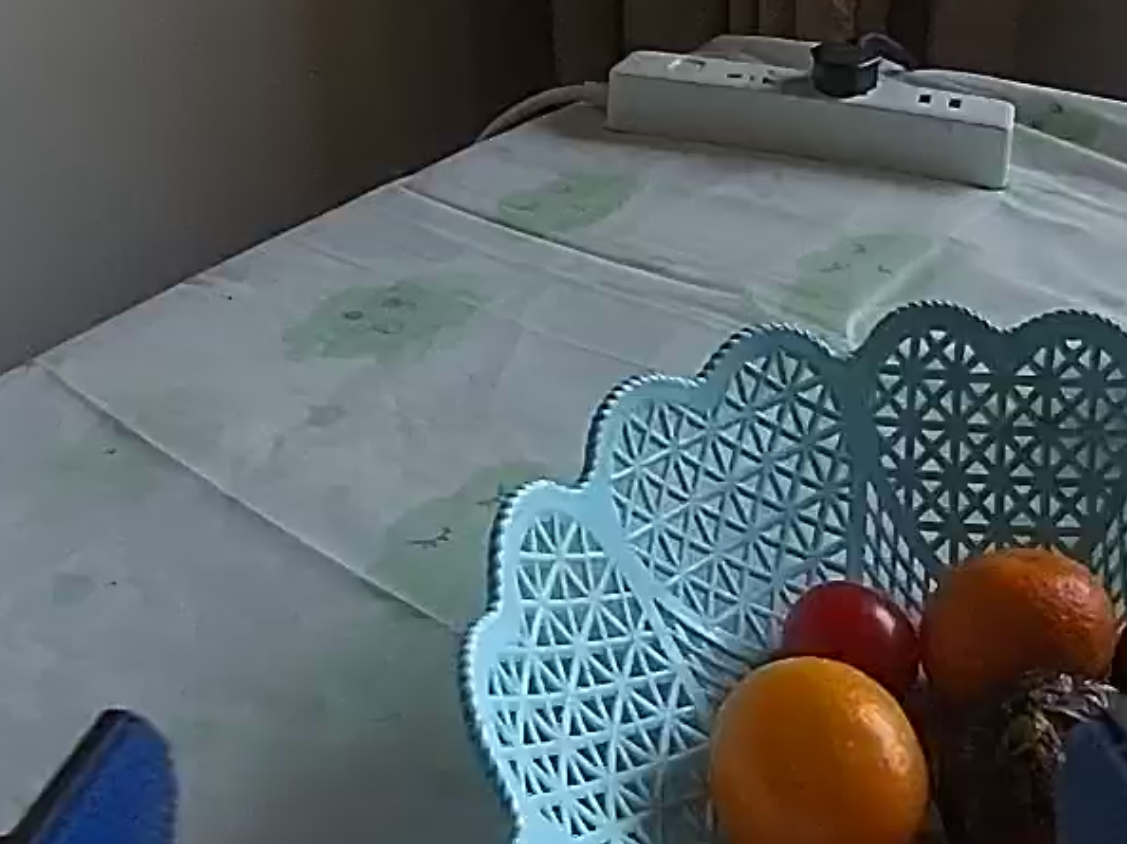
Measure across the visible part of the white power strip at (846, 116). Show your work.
Physical size ≈ 18.5 cm
Edge pixels: (608, 81), (1009, 141)
Size in the image = √((1009 - 608)² + (141 - 81)²) = 405 px
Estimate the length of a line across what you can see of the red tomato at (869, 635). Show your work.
Physical size ≈ 2.7 cm
Edge pixels: (792, 608), (919, 653)
Size in the image = √((919 - 792)² + (653 - 608)²) = 135 px
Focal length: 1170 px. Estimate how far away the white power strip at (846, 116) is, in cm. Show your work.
Depth = focal length · physical size / size in the image = 1170 · 18.5 / 405 = 53.4 cm
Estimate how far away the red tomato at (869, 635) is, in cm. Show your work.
Depth = focal length · physical size / size in the image = 1170 · 2.7 / 135 = 23.4 cm
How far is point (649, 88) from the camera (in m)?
0.524
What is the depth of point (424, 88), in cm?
84.7
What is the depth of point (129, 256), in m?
0.698
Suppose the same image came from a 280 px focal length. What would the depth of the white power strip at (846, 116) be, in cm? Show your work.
Depth = focal length · physical size / size in the image = 280 · 18.5 / 405 = 12.8 cm
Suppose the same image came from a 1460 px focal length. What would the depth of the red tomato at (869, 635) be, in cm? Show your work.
Depth = focal length · physical size / size in the image = 1460 · 2.7 / 135 = 29.2 cm
